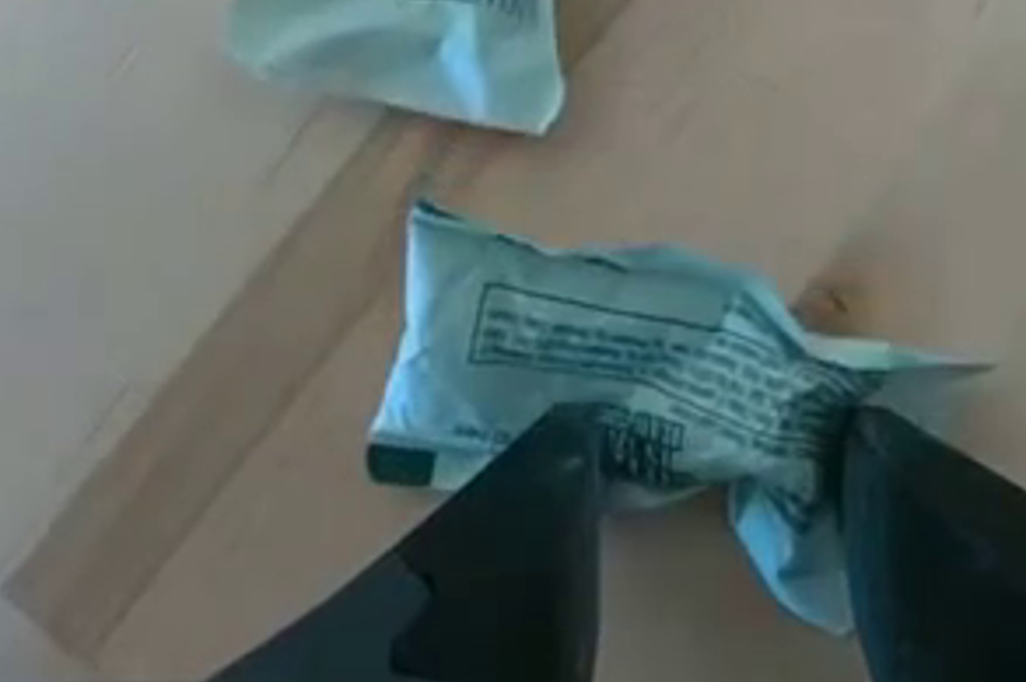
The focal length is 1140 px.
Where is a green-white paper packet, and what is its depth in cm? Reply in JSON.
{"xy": [653, 334], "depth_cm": 10.4}
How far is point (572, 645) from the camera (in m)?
0.085
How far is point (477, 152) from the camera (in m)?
0.112
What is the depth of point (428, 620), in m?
0.065
